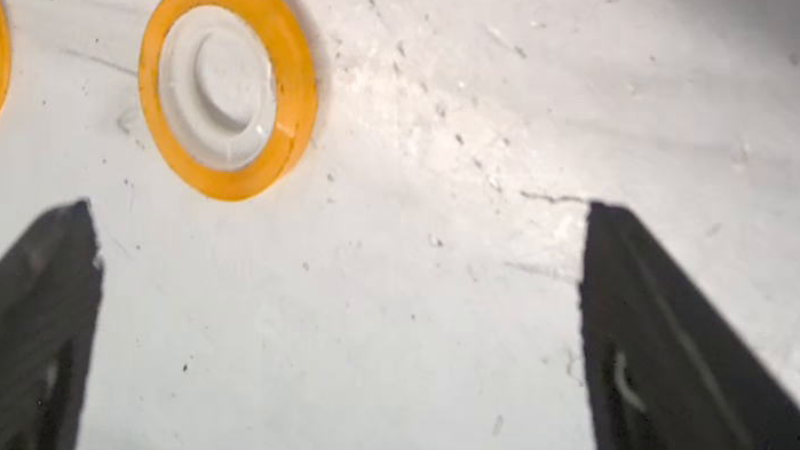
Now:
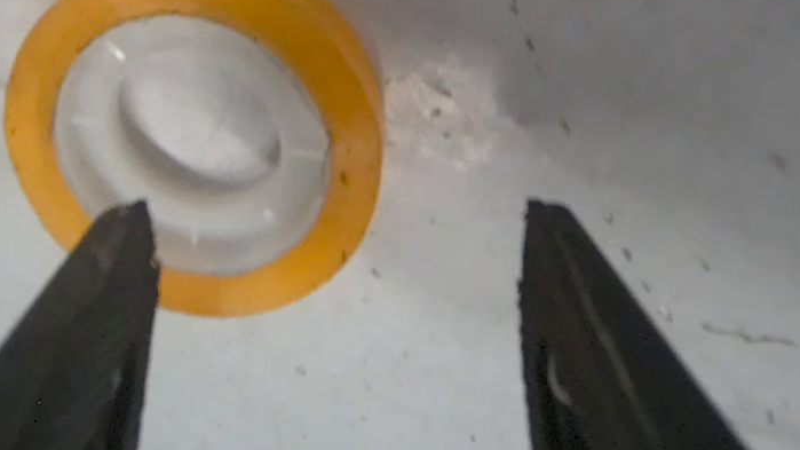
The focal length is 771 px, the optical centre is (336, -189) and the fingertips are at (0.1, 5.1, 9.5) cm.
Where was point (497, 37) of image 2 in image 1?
[355, 0]
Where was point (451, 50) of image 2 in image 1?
[336, 13]
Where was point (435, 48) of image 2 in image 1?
[329, 14]
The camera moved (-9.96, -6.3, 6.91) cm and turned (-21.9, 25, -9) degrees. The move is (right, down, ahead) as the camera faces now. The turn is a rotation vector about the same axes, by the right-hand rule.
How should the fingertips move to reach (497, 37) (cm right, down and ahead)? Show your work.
Match in image 1: (355, 0)
Lens distortion: small
Corrected for the turn = (355, 0) rotated by (21.9, -25, 9) degrees = (-9, -327)
Parallax in x = -9 - 497 = -506 px
Pixels from centre = -9 - 336 = -345 px
Depth = (focal length × move right - pixels from centre × move ahead) / parallax = (771 × (-9.96) - (-345) × 6.91) / (-506) = (-7679.16 - (-2383.95)) / (-506) = -5295.21 / (-506) = 10.5 cm
Right of the camera ≈ 2.2 cm
Down from the camera ≈ 2.9 cm
From the fingertips = (right, down, depth) - fingertips = (2.2, 2.9, 10.5) - (0.1, 5.1, 9.5) = (2.1, -2.2, 1.0) cm
Between the fingers? no
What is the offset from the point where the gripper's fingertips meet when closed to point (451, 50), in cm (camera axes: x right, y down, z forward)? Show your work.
Match in image 1: (336, 13)
Lens distortion: small
Corrected for the turn = (336, 13) rotated by (21.9, -25, 9) degrees = (-33, -317)
Parallax in x = -33 - 451 = -484 px
Pixels from centre = -33 - 336 = -369 px
Depth = (focal length × move right - pixels from centre × move ahead) / parallax = (771 × (-9.96) - (-369) × 6.91) / (-484) = (-7679.16 - (-2549.79)) / (-484) = -5129.37 / (-484) = 10.6 cm
Right of the camera ≈ 1.6 cm
Down from the camera ≈ 3.1 cm
From the fingertips = (right, down, depth) - fingertips = (1.6, 3.1, 10.6) - (0.1, 5.1, 9.5) = (1.5, -2.0, 1.1) cm
Between the fingers? no
